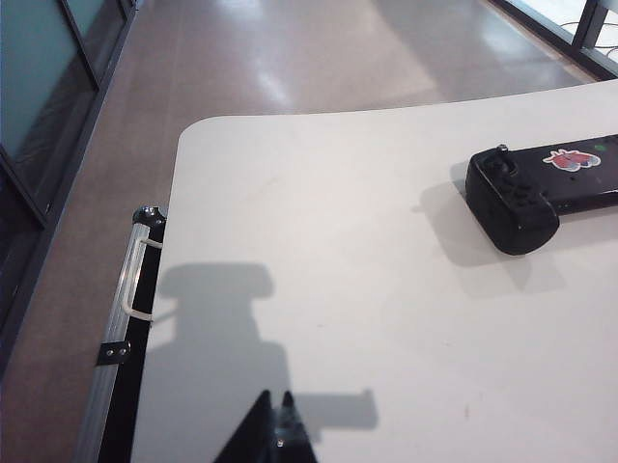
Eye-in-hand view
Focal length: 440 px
How much further along its pointing direction must the tool tip go to reach the level of the cartoon sticker?
33.4 cm

Do I correct left or right to get aligned with the cartoon sticker?
right

